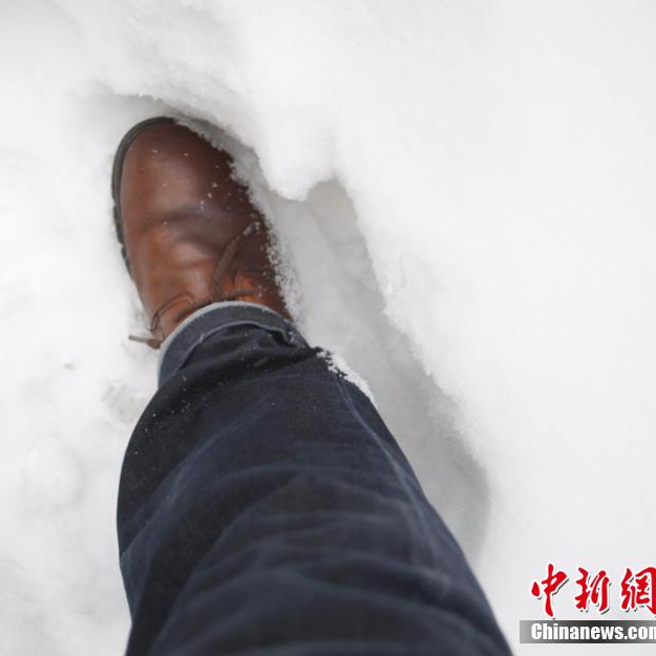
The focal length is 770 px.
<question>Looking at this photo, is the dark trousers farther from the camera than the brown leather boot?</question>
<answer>no</answer>
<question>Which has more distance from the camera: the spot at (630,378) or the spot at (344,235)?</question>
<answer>The more distant is the spot at (344,235).</answer>
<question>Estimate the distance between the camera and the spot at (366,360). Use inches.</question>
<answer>23.2 in from the camera.</answer>
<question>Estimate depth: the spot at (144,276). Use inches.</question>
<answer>Approximately 23.8 in.</answer>
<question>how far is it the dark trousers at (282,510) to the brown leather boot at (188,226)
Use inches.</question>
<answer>It comes to 12.1 in.</answer>
